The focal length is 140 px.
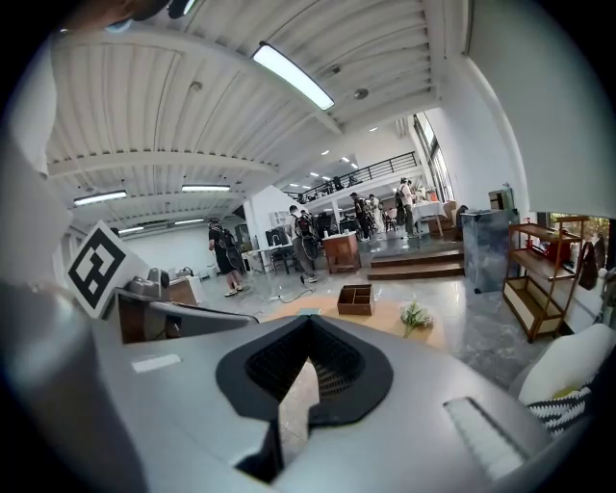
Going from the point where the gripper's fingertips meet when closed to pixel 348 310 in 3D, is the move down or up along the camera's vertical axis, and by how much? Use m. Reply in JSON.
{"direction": "down", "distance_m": 0.321}

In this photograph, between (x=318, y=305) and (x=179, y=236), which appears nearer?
(x=318, y=305)

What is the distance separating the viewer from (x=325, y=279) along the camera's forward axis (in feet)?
8.448

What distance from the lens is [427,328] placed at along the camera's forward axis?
0.463 m

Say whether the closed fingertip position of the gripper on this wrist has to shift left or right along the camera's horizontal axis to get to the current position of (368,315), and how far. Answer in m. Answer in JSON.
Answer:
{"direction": "right", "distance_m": 0.319}

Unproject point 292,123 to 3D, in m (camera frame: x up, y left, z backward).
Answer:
(2.027, 0.306, -2.026)

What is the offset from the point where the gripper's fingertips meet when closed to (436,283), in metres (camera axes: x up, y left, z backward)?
(-0.432, -1.545, -1.298)

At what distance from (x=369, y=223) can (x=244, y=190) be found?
3.994 meters

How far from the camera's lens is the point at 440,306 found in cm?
103.0

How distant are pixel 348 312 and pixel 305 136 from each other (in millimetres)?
3033

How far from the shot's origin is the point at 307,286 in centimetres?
249.7

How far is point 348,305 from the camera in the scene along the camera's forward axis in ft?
2.472

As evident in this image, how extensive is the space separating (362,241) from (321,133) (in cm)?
304.2

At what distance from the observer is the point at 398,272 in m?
1.883

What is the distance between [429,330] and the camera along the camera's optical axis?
0.448m

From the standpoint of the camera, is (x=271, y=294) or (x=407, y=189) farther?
(x=407, y=189)

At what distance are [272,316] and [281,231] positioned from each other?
361.5 cm

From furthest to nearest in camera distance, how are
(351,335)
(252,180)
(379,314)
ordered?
(252,180) > (379,314) > (351,335)

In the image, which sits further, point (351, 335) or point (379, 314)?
point (379, 314)

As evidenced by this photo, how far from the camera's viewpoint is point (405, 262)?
78.94 inches

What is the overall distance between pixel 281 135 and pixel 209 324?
9.913ft

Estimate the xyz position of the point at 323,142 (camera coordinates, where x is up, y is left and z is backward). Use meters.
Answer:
(2.052, -0.275, -2.566)

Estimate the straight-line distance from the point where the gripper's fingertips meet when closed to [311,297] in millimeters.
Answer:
1067

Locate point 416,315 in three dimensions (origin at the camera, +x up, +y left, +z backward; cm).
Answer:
(-30.9, -45.7, -50.6)

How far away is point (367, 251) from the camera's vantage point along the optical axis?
119.58 inches

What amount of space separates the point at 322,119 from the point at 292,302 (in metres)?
2.531

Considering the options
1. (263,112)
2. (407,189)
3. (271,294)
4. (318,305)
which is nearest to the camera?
(318,305)
